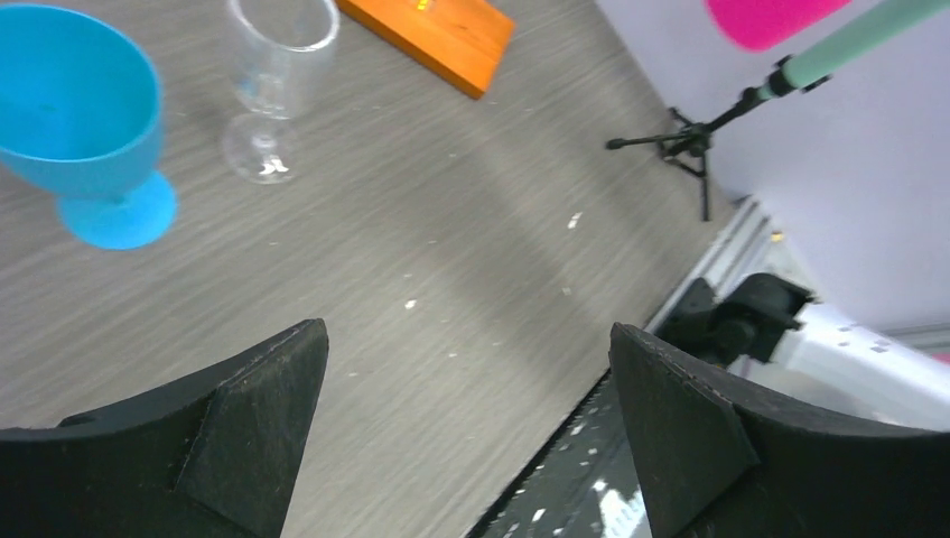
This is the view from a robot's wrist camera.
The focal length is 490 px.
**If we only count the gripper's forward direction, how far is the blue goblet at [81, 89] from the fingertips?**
18.0 centimeters

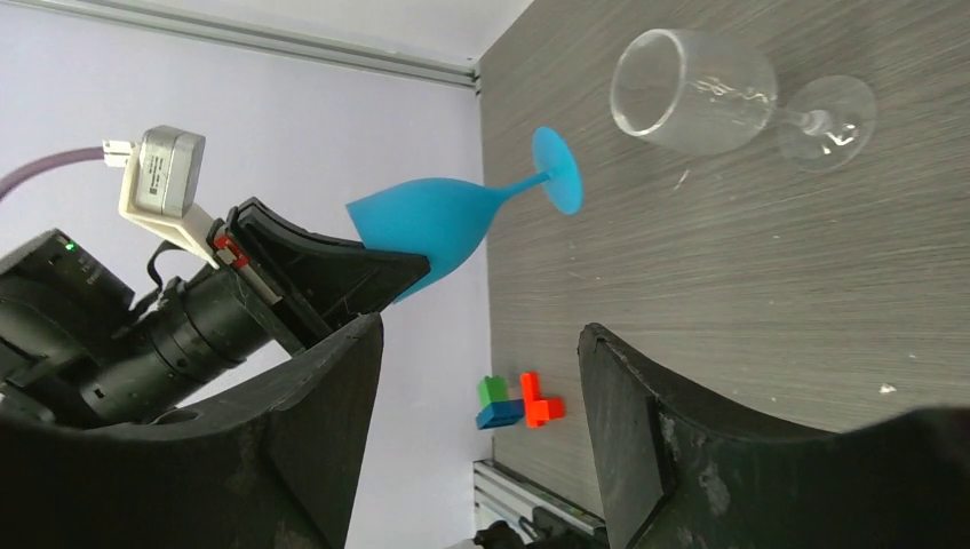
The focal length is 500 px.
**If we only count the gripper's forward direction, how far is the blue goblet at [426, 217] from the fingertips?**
16.4 centimeters

